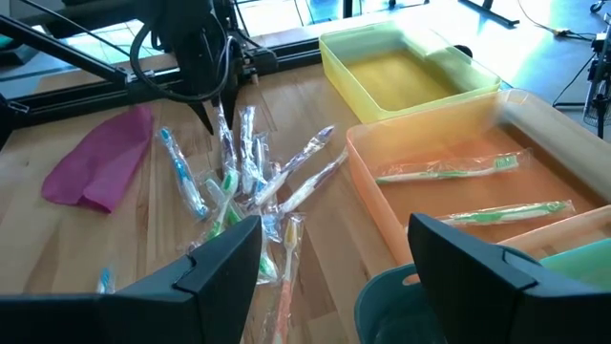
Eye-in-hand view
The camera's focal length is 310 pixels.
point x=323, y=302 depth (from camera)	11.4 in.
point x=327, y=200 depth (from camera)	14.7 in.
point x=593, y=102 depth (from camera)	57.4 in.
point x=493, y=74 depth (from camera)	16.9 in.
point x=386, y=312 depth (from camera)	10.2 in.
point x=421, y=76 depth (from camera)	21.5 in.
